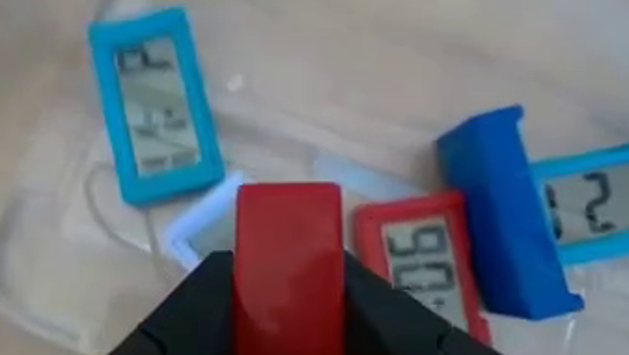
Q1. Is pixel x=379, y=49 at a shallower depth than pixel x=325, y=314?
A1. no

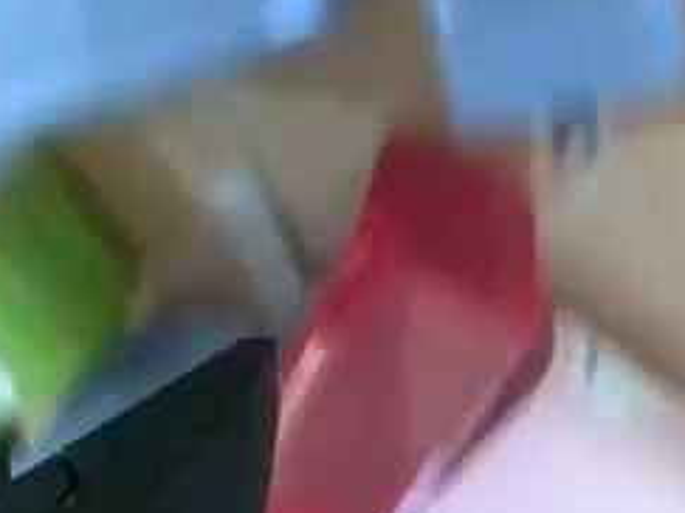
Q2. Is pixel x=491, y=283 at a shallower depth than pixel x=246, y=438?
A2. no

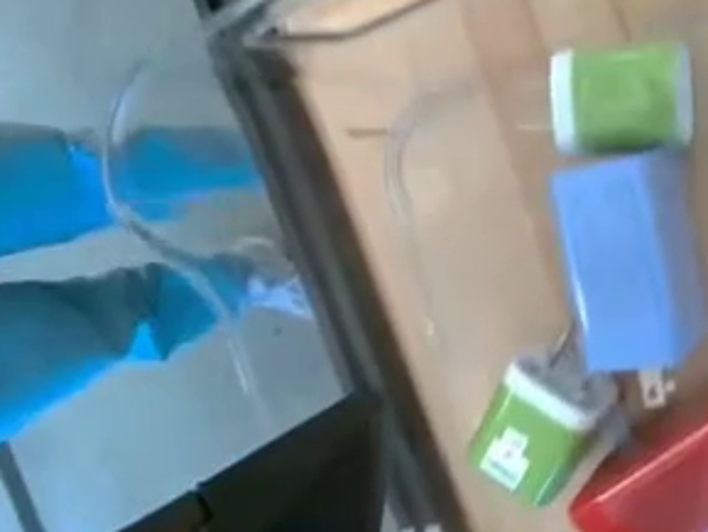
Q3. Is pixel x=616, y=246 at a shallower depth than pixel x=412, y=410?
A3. yes

